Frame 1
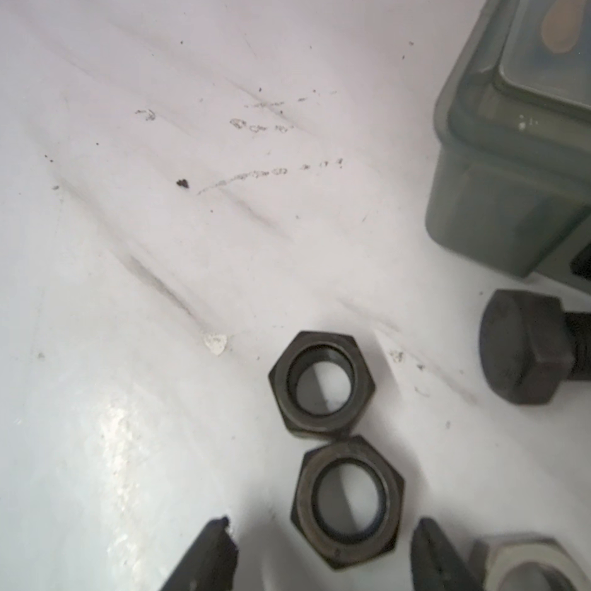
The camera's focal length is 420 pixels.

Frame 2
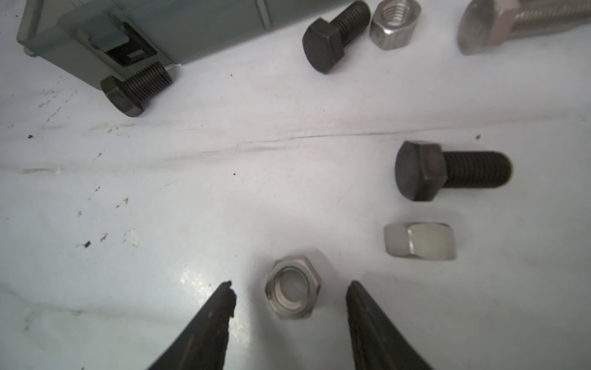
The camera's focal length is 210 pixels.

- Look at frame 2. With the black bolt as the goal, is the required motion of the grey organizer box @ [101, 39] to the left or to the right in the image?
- Right.
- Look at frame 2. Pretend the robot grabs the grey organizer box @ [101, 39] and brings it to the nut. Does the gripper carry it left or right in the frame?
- Right.
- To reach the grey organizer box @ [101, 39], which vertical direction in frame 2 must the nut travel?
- Up.
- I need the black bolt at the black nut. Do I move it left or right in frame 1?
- Left.
